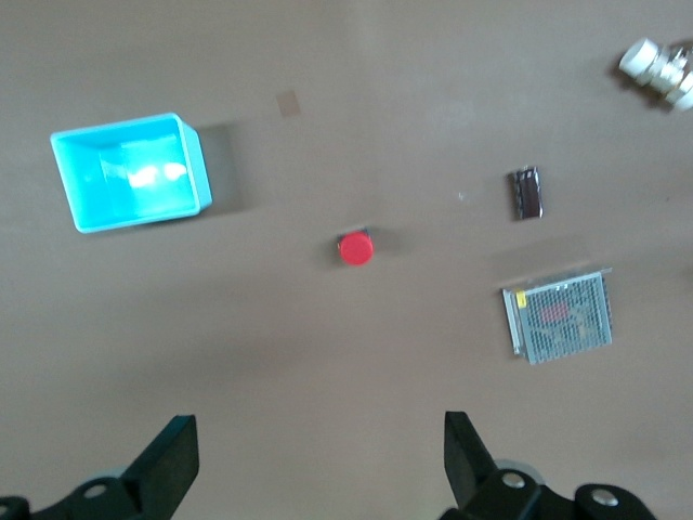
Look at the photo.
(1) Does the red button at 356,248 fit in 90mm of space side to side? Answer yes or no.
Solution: yes
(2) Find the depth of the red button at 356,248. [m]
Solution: roughly 0.479m
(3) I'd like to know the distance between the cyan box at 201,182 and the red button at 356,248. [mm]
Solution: roughly 204mm
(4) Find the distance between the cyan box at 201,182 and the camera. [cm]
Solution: roughly 50.4cm
